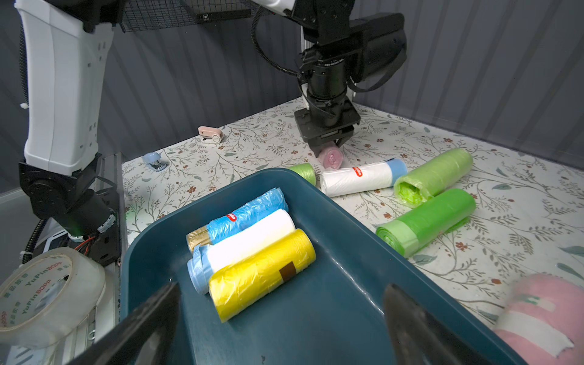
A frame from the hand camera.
Suppose a haze effect is added that grows stronger toward the bottom of the picture; which of the yellow roll near (x=248, y=279) or the white roll near (x=343, y=181) looks hazier? the yellow roll
If you scatter-plot the objects' pixel coordinates on matplotlib's default y-up axes without inverting them, which of the yellow roll near (x=248, y=279) or the white roll near (x=343, y=181) is plotted higher? the yellow roll
An instruction says 'move ___ from the yellow roll near (x=248, y=279) to reach the white roll near (x=343, y=181)' in the camera's view. Which word would make it wrong, left or right? left
Should a gripper that must stay clear of the white roll near (x=343, y=181) avoid moving right from the yellow roll near (x=248, y=279), as seen by the camera? yes
If the yellow roll near (x=248, y=279) is ranked as more distant from the camera than the white roll near (x=343, y=181), is that ranking correct or wrong? wrong
